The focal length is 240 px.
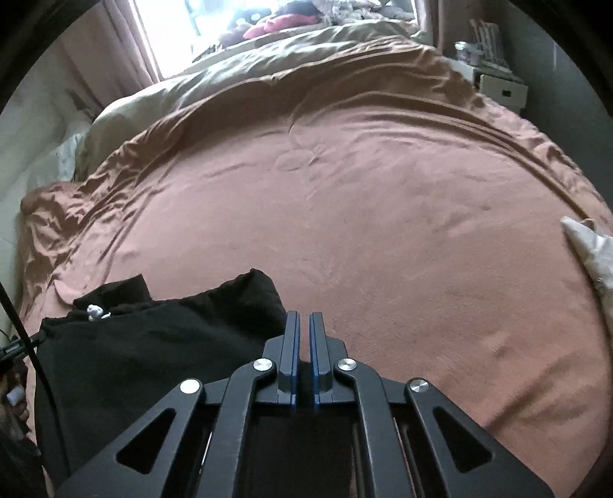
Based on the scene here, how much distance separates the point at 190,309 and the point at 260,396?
0.11 meters

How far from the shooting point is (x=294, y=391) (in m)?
0.07

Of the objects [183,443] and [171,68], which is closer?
[183,443]

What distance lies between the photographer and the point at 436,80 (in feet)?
1.18

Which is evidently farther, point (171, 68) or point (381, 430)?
point (171, 68)

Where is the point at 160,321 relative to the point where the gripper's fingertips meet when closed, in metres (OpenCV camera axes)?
(-0.105, 0.010, 0.024)

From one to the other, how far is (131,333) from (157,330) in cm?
3.0

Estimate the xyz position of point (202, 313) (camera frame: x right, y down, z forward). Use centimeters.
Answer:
(-6.9, 3.7, 15.5)

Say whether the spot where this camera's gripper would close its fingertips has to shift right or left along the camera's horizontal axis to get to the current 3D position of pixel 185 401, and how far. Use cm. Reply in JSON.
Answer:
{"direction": "left", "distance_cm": 3.6}

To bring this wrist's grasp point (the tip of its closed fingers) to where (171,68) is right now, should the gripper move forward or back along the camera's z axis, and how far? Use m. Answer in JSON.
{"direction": "forward", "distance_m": 0.781}

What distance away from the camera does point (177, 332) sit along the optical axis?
144 millimetres

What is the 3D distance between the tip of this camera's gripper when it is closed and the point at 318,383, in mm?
55

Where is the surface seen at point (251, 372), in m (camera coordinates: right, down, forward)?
(-0.018, 0.039, 0.075)

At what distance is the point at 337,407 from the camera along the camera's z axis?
6.7 cm

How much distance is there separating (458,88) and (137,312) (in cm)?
66.7

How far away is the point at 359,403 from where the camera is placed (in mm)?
61

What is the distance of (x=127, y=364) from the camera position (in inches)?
5.19

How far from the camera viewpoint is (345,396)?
0.228 feet

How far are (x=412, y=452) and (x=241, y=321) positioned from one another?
0.405ft

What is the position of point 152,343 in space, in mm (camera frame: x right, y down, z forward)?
(-107, 60, 142)

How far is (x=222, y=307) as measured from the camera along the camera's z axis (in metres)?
0.15

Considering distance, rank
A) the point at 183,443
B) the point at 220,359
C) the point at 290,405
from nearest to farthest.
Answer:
the point at 183,443 < the point at 290,405 < the point at 220,359

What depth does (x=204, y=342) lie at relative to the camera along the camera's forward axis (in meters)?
0.14

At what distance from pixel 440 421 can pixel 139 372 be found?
0.584ft

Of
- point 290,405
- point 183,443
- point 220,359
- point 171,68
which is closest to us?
point 183,443

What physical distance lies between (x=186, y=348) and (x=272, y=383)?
90 millimetres

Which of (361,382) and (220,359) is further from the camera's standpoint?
(220,359)
